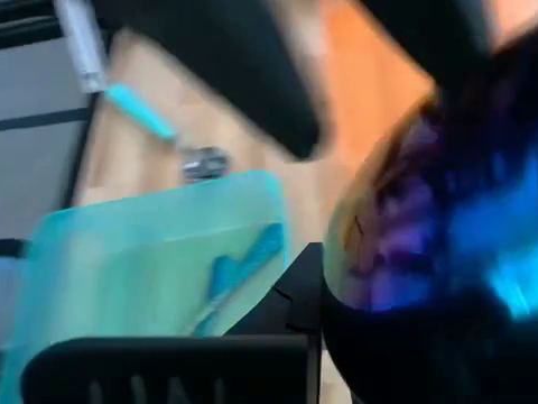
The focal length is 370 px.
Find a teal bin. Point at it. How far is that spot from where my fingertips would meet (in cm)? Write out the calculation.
Where the fingertips would meet: pixel (336, 263), depth ~ 10.9 cm
Teal bin: pixel (126, 253), depth ~ 31.2 cm
Forward = object depth - fingertip depth = 31.2 - 10.9 = 20.3 cm
Right of the fingertips ~ -16.0 cm
Down from the fingertips ~ 2.6 cm
Distance = sqrt(forward**2 + right**2 + down**2) = sqrt(20.3**2 + (-16.0)**2 + 2.6**2) = 26.0 cm
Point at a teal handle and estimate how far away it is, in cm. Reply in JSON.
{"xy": [118, 93], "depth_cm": 38.7}
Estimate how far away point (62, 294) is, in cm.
30.2
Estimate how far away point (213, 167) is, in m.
0.335
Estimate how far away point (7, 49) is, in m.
0.464
